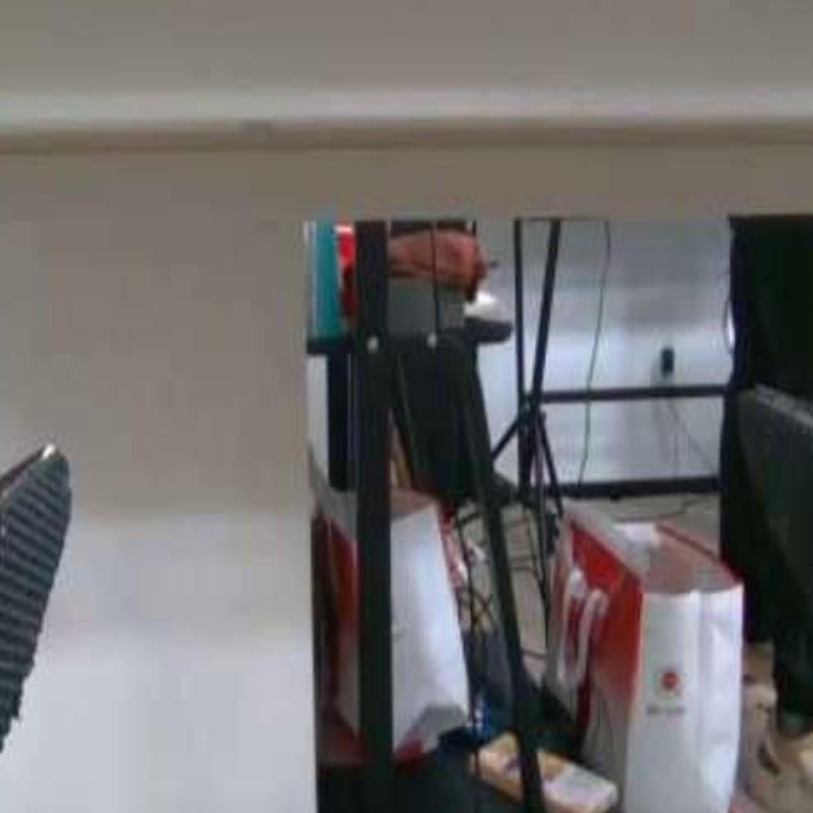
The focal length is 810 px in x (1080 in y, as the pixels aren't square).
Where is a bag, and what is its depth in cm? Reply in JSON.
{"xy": [644, 664], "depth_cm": 112.6}
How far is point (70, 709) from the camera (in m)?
0.849
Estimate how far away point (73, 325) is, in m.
0.818
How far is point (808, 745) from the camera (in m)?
1.195
